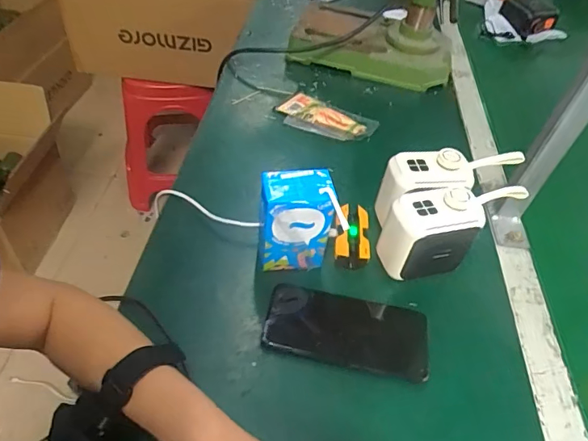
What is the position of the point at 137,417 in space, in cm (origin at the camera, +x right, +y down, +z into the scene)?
(-11.0, 13.8, 31.7)

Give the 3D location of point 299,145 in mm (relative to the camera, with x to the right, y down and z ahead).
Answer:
(8, -108, 651)

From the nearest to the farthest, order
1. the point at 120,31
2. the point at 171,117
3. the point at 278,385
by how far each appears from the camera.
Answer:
the point at 278,385 → the point at 120,31 → the point at 171,117

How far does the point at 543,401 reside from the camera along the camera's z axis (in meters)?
0.412

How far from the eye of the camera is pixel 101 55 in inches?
51.55

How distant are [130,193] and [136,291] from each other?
4.004 ft

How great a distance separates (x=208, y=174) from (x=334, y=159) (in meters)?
0.177

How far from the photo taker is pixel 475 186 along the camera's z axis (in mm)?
480

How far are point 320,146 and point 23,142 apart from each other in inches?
48.48

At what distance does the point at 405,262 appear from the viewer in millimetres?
456

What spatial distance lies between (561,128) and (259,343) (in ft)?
1.239

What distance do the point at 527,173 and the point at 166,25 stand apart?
103.0cm

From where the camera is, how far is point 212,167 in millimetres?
610

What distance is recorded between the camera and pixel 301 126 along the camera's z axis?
0.675 meters

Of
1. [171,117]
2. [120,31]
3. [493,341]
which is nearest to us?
[493,341]

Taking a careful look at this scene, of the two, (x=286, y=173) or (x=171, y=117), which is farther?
(x=171, y=117)

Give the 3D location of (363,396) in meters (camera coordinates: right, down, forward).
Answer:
(0.061, 0.155, 0.399)

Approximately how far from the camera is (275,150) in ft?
2.095

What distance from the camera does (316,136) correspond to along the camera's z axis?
0.668m

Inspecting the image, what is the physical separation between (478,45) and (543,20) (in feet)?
0.432

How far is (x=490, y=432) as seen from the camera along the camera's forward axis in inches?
15.42

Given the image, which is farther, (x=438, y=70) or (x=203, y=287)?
(x=438, y=70)

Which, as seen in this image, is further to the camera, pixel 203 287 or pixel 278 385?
pixel 203 287
